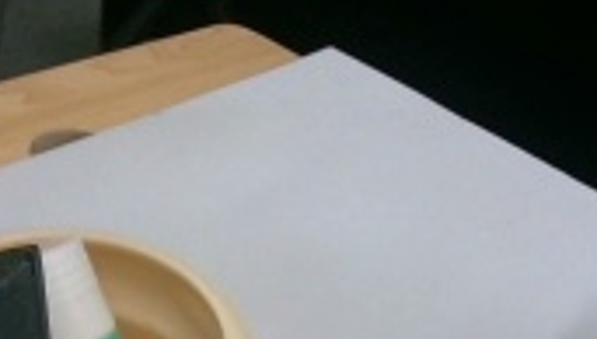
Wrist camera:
Query: Given 30 inches, is the point at [542, 214] nearer the camera than that? Return JSON.
Result: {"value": true}
Query: Given 10 inches, is the point at [431, 242] nearer the camera than that? Return JSON.
Result: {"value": false}
Query: Given 6 inches, is the point at [102, 256] nearer the camera than that? Return JSON.
Result: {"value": false}
Query: Given 50 inches, is the point at [350, 113] nearer the camera than that? Return JSON.
Result: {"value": true}
Query: Given 20 inches, is the point at [518, 127] nearer the camera than that? Return JSON.
Result: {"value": false}
